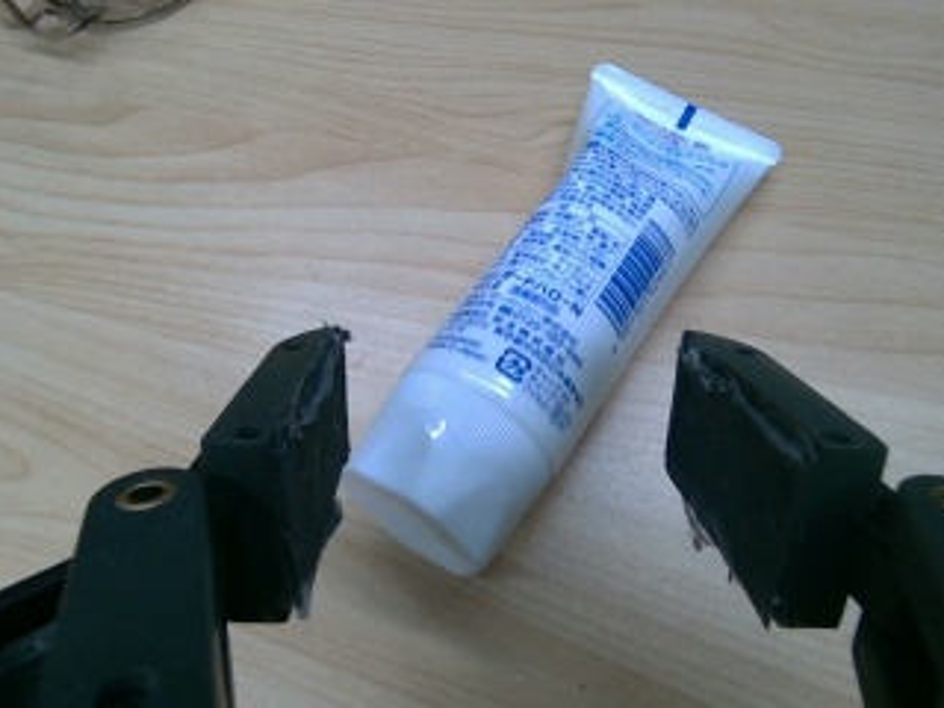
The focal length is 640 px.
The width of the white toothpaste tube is 4 cm.
